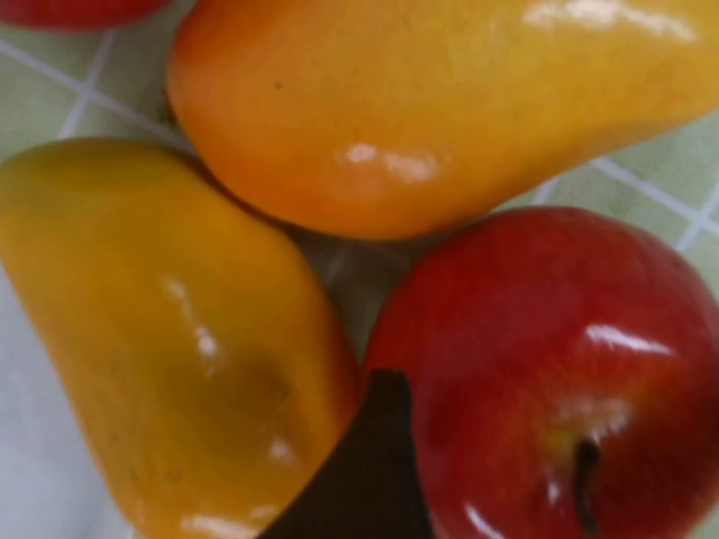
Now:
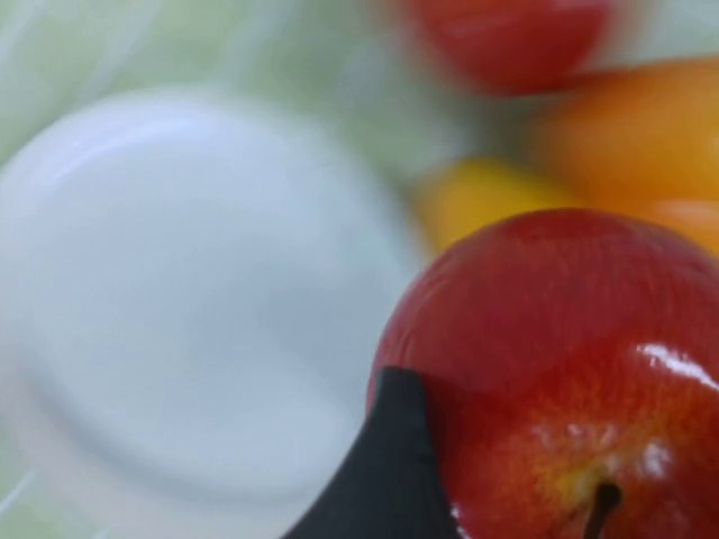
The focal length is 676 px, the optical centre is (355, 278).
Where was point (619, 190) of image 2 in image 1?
[209, 164]
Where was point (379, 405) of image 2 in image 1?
on the gripper
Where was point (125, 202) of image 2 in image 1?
out of view
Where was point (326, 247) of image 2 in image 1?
out of view
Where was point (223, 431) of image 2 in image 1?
out of view
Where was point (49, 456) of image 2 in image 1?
out of view
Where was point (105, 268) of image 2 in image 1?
out of view
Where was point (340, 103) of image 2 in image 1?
out of view
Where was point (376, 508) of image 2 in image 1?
on the gripper
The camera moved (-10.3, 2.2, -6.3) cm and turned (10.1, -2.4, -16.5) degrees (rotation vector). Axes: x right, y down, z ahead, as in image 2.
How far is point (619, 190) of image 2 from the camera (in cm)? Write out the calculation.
In image 1: (209, 164)
Lens distortion: small
Without the rotation = (209, 164) rotated by (-10.1, 2.4, 16.5) degrees = (261, 251)
Shift in x = 261 - 619 = -358 px
Pixels from centre = 261 - 355 = -94 px
Depth = (focal length × move right - pixels from centre × move ahead) / shift = (676 × (-10.3) - (-94) × (-6.3)) / (-358) = (-6962.8 - 592.2) / (-358) = -7555 / (-358) = 21.1 cm
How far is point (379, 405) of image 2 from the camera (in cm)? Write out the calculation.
In image 1: it moves with the camera, so can't triangulate
Estimated depth ≈ 9.5 cm
